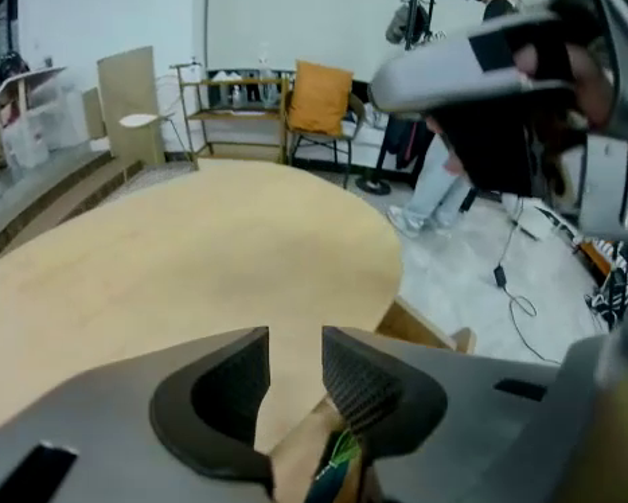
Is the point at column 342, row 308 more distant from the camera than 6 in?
Yes.

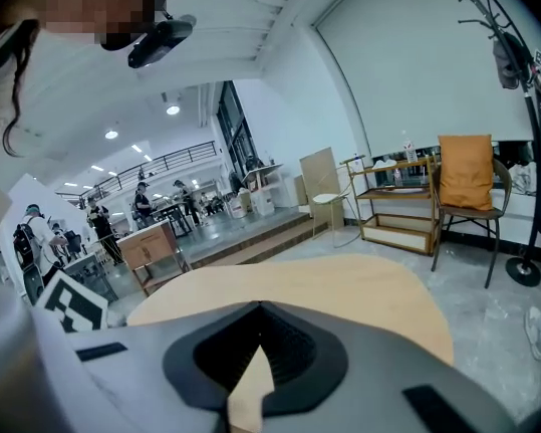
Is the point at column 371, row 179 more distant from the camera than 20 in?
Yes.

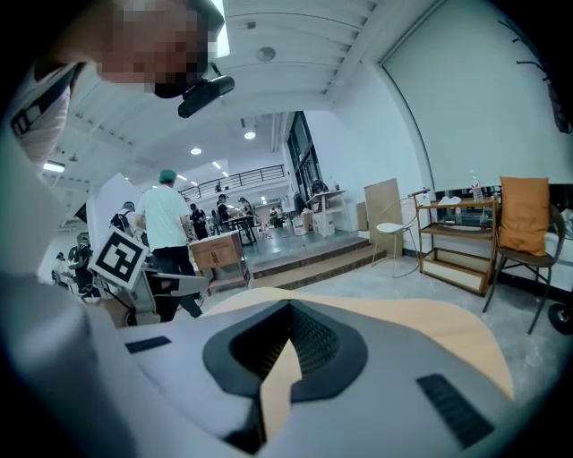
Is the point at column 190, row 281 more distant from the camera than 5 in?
Yes.

